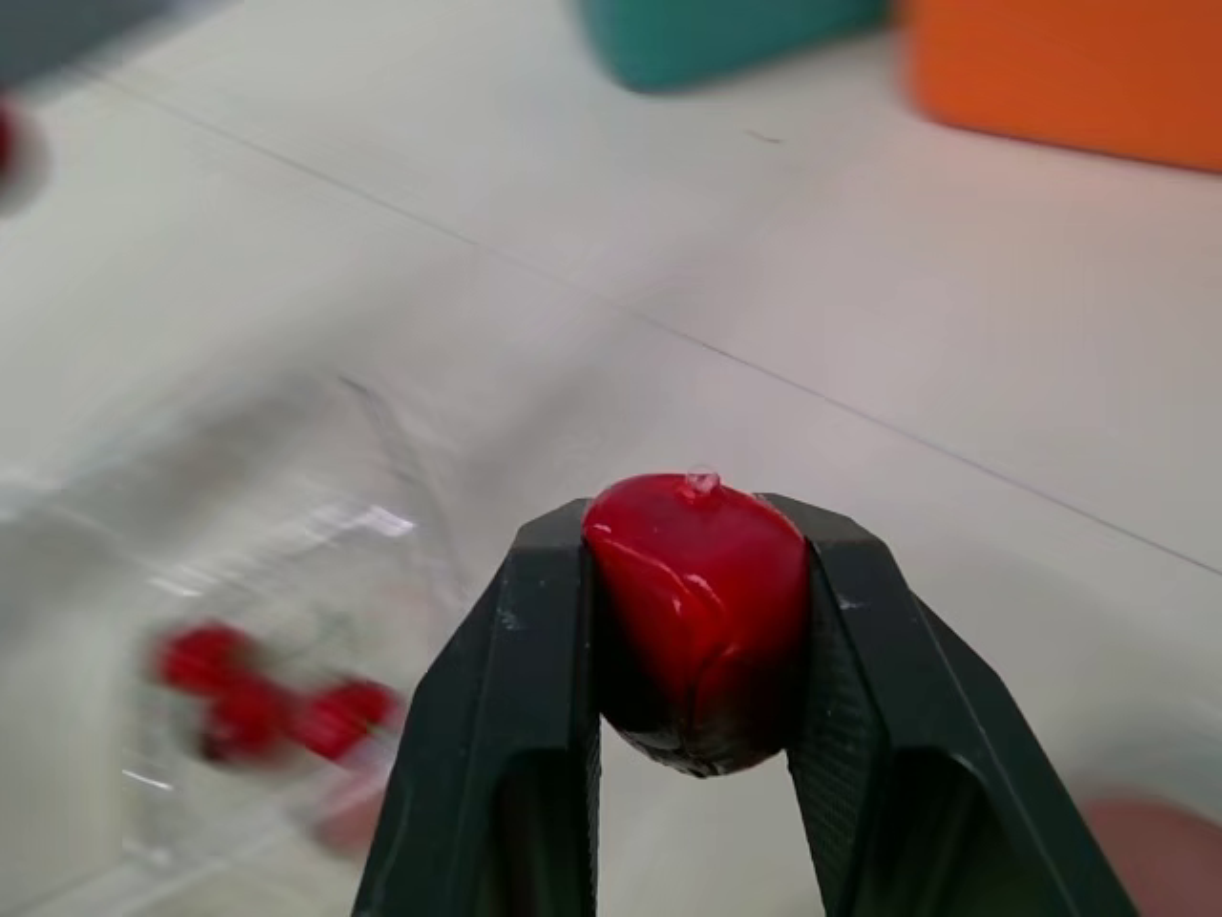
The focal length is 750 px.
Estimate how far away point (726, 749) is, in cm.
7.2
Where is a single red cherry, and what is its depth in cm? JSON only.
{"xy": [697, 619], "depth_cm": 6.7}
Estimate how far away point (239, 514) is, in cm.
31.5
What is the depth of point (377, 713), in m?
0.24
